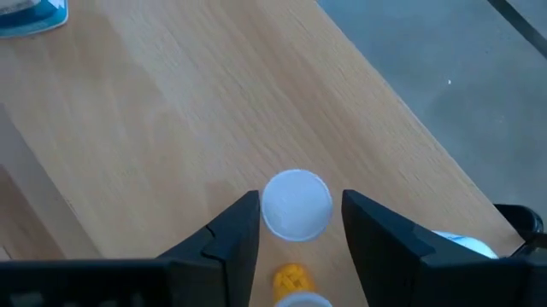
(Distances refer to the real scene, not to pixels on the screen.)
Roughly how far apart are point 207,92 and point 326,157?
0.08 m

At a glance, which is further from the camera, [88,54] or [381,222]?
[88,54]

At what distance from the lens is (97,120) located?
168 mm

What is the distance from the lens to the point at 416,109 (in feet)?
4.02

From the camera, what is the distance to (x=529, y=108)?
4.116ft

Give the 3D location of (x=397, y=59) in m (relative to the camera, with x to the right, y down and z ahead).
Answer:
(0.543, -0.434, 1.264)

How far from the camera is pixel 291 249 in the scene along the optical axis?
0.16 meters

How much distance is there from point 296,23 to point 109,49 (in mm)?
123

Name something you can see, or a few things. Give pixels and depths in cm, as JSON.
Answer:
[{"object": "orange bottle", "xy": [293, 277], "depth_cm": 14.7}]

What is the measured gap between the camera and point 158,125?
0.555ft

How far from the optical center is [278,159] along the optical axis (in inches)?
6.60

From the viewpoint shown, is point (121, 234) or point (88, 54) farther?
point (88, 54)

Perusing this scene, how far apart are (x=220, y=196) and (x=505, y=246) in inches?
6.73

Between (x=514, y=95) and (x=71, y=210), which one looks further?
(x=514, y=95)

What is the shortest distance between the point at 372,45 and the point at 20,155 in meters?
1.30

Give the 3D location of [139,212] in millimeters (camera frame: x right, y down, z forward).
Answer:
(-80, 34, 159)

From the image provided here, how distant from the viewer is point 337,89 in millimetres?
177

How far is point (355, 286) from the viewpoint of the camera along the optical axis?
6.21 inches
